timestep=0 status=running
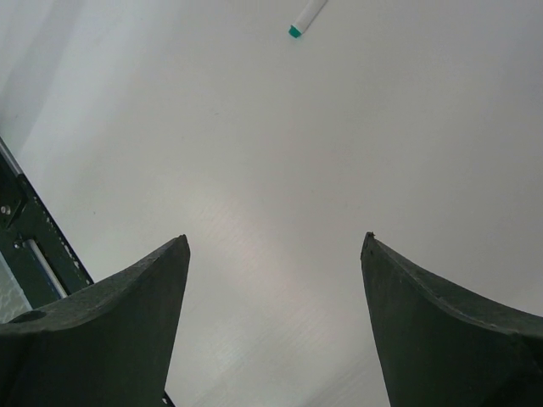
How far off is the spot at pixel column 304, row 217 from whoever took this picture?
Approx. 34.3cm.
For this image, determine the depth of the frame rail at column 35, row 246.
Approx. 52.8cm.
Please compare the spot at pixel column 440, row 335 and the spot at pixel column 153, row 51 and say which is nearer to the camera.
The spot at pixel column 440, row 335.
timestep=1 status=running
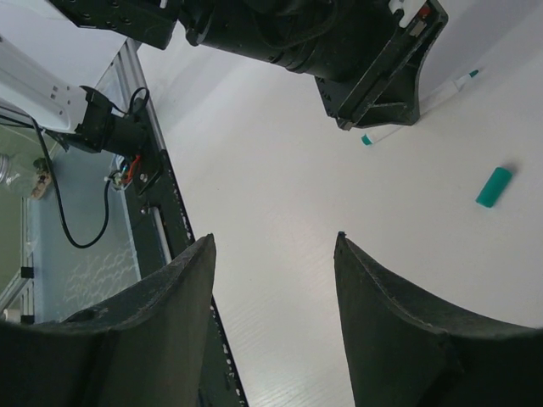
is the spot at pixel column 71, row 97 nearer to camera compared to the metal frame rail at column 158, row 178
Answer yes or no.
Yes.
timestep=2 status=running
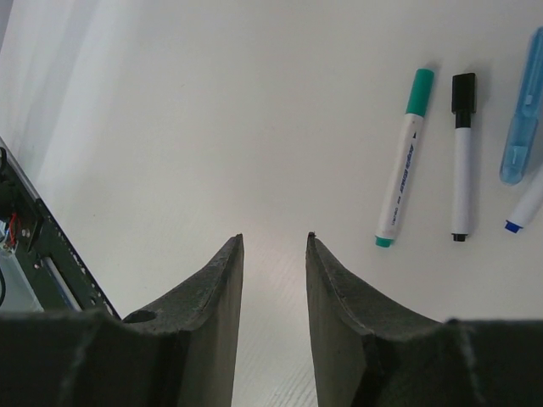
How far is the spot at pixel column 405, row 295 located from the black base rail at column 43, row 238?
Approx. 54.0cm.
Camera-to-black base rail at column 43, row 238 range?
Approx. 56.2cm.
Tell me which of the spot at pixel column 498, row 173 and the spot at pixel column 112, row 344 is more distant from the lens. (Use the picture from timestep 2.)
The spot at pixel column 498, row 173.
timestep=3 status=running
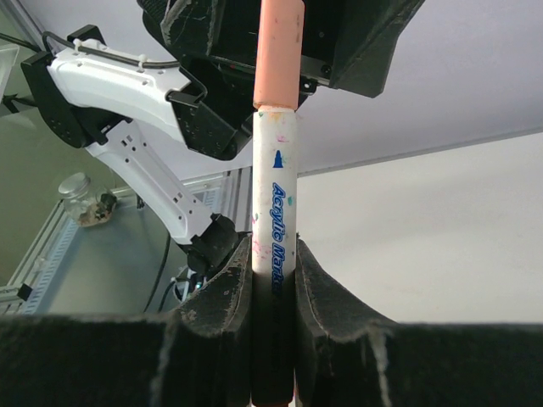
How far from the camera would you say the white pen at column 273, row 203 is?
Approx. 10.3cm.
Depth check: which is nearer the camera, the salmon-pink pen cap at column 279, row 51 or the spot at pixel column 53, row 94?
The salmon-pink pen cap at column 279, row 51.
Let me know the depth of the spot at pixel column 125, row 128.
Approx. 48.0cm.
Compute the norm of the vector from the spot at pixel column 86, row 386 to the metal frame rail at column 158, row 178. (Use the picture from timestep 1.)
Approx. 55.7cm.
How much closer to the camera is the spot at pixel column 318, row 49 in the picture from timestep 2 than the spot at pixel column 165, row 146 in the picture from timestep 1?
30.9cm.
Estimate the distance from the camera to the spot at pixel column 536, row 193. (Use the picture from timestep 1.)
Approx. 25.7cm.
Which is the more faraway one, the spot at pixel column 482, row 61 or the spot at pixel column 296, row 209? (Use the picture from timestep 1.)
The spot at pixel column 296, row 209.
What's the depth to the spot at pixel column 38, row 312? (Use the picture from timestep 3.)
Approx. 74.6cm.
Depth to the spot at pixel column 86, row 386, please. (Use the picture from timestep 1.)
Approx. 5.5cm.
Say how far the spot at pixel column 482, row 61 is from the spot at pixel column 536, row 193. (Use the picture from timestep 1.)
Approx. 12.2cm.
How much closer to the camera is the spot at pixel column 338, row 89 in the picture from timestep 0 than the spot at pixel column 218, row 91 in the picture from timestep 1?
21.6cm.
